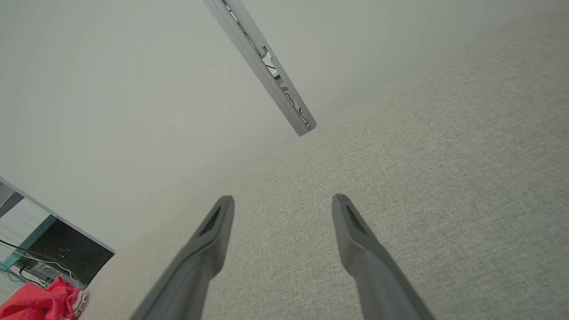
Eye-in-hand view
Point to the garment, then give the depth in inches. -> <33, 311>, 15.8 inches
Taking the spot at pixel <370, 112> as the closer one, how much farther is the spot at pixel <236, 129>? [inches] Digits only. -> 14.9
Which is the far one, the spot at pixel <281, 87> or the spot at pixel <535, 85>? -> spot at pixel <281, 87>
